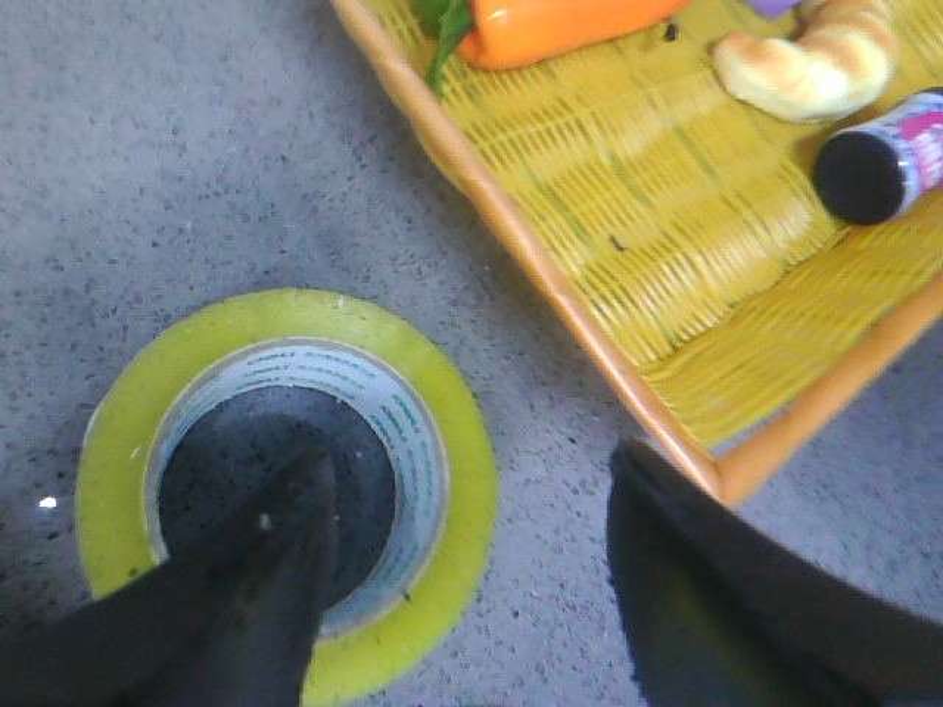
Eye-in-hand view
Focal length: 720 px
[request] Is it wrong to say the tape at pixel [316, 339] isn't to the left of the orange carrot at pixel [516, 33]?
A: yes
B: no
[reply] A
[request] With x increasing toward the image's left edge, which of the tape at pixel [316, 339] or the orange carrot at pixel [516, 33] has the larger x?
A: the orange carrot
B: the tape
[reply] B
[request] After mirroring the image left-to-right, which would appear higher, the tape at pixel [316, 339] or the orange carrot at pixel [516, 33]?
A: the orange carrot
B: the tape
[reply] A
